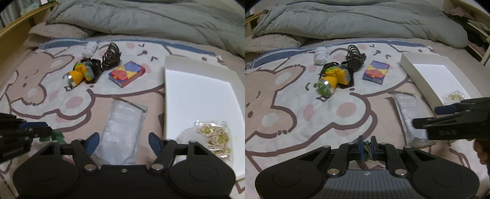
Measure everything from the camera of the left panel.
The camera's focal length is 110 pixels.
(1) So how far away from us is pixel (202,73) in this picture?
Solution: 290 mm
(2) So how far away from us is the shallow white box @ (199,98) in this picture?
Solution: 250 mm
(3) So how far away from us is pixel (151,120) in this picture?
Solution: 230 mm
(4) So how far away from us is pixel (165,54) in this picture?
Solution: 354 mm
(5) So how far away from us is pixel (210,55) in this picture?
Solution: 351 mm
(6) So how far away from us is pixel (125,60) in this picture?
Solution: 358 mm
